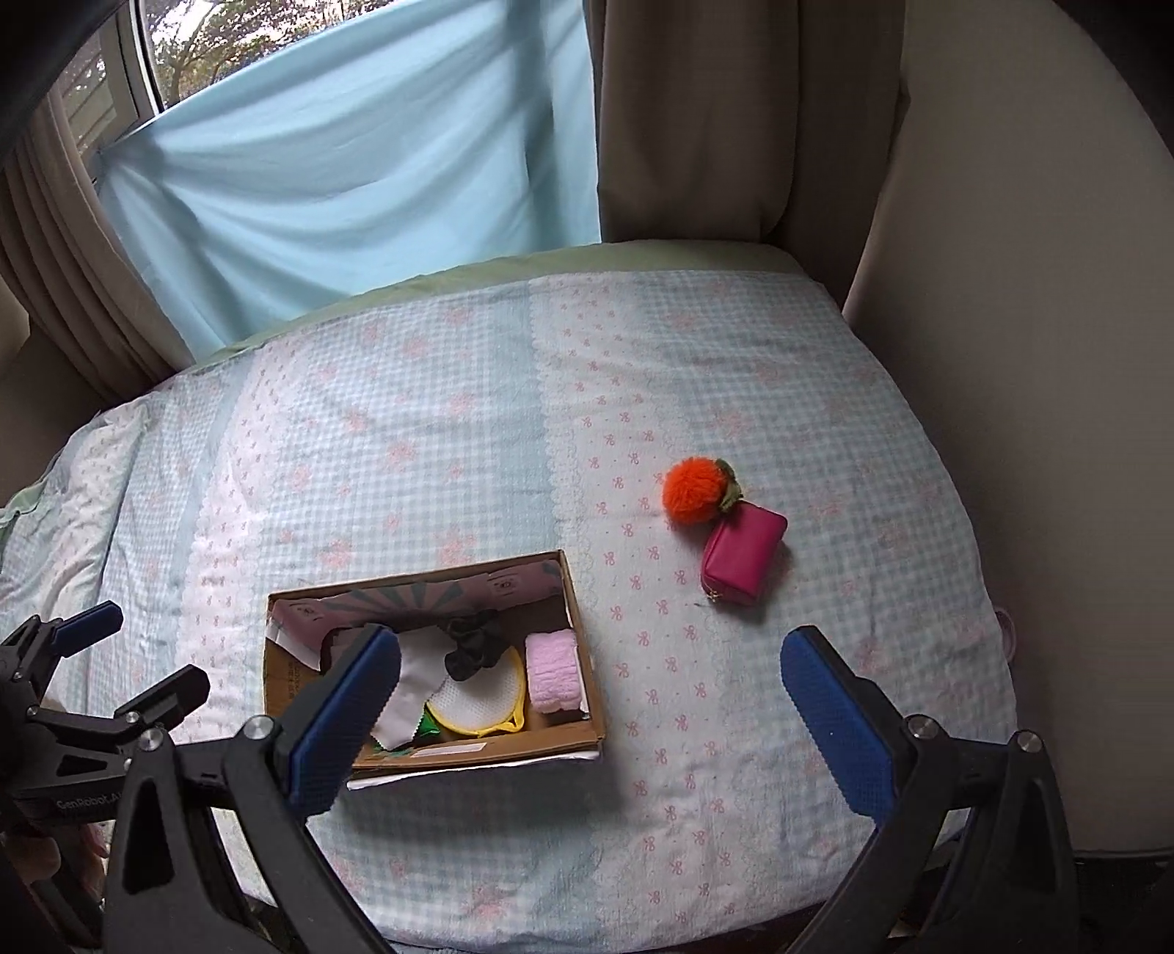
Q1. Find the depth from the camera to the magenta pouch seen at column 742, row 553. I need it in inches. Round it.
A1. 17 in.

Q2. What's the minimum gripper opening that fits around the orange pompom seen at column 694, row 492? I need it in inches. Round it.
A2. 3 in.

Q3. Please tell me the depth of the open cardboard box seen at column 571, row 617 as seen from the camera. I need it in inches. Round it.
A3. 14 in.

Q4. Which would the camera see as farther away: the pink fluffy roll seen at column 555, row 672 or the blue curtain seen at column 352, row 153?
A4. The blue curtain.

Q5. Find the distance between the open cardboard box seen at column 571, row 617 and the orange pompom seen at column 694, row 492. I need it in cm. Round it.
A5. 19 cm.

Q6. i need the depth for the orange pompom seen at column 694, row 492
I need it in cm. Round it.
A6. 45 cm.

